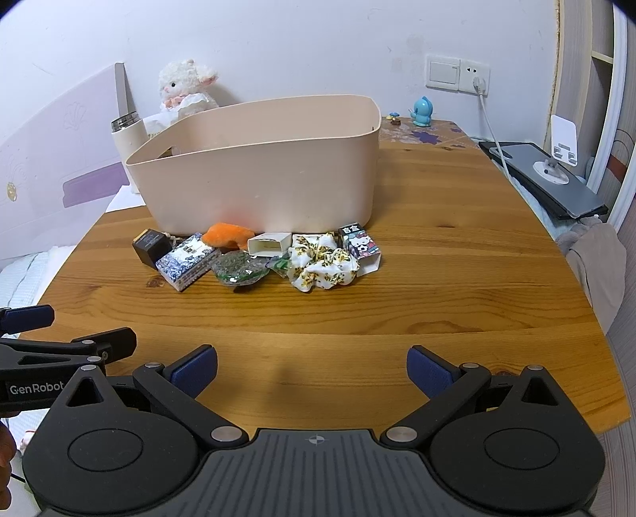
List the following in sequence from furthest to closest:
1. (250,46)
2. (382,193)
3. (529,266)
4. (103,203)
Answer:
(103,203), (250,46), (382,193), (529,266)

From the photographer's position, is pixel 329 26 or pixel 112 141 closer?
pixel 329 26

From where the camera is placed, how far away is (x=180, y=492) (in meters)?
0.037

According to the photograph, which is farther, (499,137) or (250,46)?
(499,137)

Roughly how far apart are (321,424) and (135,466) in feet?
0.547

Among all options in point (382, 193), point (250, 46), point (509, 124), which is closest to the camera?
point (382, 193)

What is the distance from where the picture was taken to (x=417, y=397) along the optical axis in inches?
7.68

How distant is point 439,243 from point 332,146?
159 millimetres

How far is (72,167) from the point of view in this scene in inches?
25.63

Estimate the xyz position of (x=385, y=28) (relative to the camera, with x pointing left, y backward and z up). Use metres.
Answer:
(-0.157, -0.484, 0.572)

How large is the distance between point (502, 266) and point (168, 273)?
1.158ft

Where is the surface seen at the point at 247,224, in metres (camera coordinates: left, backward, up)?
(0.076, -0.318, 0.060)

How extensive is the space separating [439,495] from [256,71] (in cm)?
78.7

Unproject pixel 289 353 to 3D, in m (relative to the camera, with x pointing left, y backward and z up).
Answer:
(0.022, -0.232, -0.059)

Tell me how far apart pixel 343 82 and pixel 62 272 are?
27.73 inches

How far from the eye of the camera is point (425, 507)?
3.6 cm

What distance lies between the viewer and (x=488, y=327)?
0.228 m

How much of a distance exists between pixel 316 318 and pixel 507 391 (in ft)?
0.615

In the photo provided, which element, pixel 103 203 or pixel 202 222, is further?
pixel 103 203

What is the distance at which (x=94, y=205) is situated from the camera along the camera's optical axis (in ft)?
2.411

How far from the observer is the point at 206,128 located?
0.415 m

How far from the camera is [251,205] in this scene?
29.7cm

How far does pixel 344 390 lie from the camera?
0.206 meters
